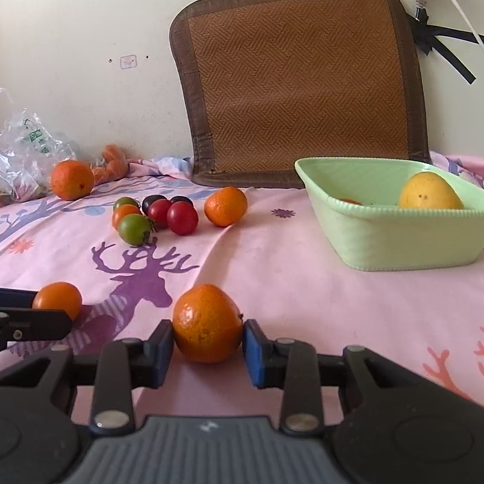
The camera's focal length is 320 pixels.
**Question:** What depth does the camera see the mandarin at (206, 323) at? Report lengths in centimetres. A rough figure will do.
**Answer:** 13 centimetres

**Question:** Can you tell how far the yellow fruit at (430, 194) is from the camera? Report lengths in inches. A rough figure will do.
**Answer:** 8 inches

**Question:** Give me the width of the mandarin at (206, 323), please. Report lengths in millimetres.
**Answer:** 30 millimetres

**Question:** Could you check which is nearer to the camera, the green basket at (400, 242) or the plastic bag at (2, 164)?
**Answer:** The green basket

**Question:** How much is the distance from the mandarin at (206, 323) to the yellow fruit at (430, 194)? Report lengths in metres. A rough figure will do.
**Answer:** 0.20 metres

